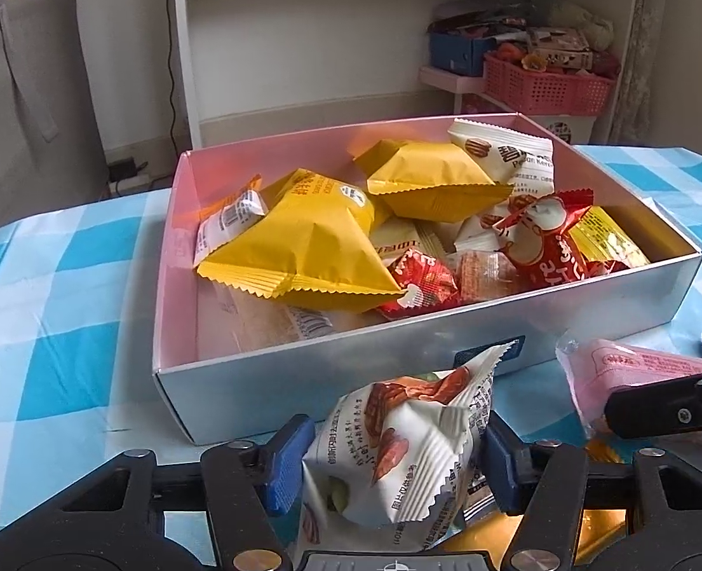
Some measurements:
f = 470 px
Weighing the white nut snack packet seen at x=410, y=453 against the open silver box seen at x=333, y=371 for camera distance, the nearer is the white nut snack packet.
Of the point at x=584, y=33 and the point at x=259, y=99, the lower depth value goes to the point at x=584, y=33.
Measured from the camera, the farther of the point at x=685, y=58 and the point at x=659, y=240 is the point at x=685, y=58.
The range from the camera to the point at x=51, y=191 is 64 cm.
The point at x=51, y=191 and the open silver box seen at x=333, y=371 are 70 cm apart.
Relative to the camera, the point at x=178, y=60 sits at a depth of 69 cm.
Along the camera's viewing axis, the point at x=648, y=242 is 22 cm out.
distance from the point at x=685, y=58 to the white nut snack packet seen at x=410, y=453 is roughly 118 cm
